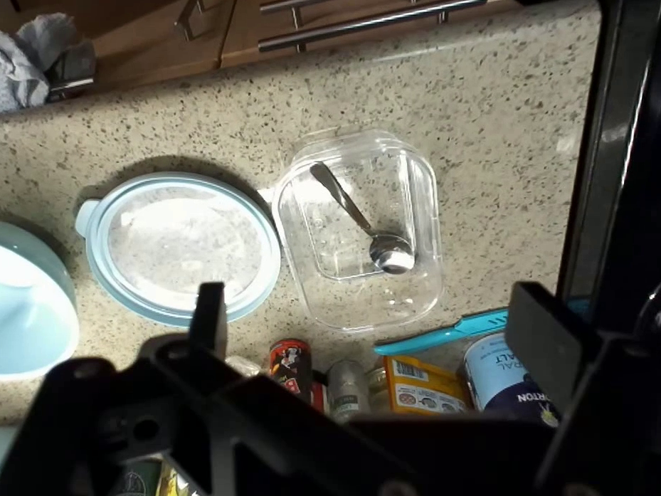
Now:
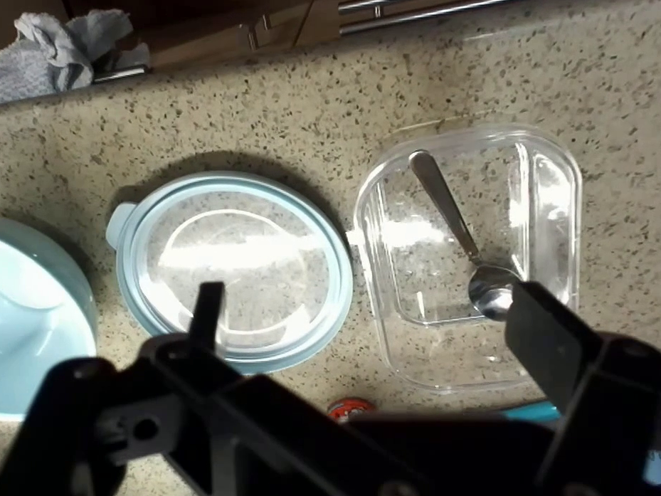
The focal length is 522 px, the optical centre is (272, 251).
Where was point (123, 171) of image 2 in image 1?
[85, 174]
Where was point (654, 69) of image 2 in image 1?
[491, 86]
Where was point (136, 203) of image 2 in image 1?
[99, 200]
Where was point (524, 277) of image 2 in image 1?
[412, 241]
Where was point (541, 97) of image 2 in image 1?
[411, 108]
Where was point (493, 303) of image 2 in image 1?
[388, 262]
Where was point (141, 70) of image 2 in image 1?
[91, 79]
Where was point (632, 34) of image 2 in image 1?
[473, 62]
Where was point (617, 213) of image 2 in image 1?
[475, 190]
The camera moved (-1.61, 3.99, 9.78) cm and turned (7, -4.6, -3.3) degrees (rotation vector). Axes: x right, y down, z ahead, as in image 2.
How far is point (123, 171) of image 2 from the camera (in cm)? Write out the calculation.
Same point in image 1: (85, 174)
Lens distortion: small
Corrected for the turn = (85, 174) rotated by (-7, 4.6, 3.3) degrees = (136, 230)
Shift in y = 230 - 171 = 59 px
Pixels from centre = 230 - 251 = -21 px
Depth = (focal length · move down - pixels from centre · move ahead) / shift = (522 · 3.99 - (-21) · 9.78) / 59 = (2082.78 - (-205.38)) / 59 = 2288.16 / 59 = 38.8 cm
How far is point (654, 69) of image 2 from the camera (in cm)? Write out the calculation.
Same point in image 1: (491, 86)
Lens distortion: small
Corrected for the turn = (491, 86) rotated by (-7, 4.6, 3.3) degrees = (542, 163)
Shift in x = 542 - 654 = -112 px
Pixels from centre = 542 - 272 = 270 px
Depth = (focal length · move right - pixels from centre · move ahead) / shift = (522 · (-1.61) - 270 · 9.78) / (-112) = (-840.42 - 2640.6) / (-112) = -3481.02 / (-112) = 31.1 cm
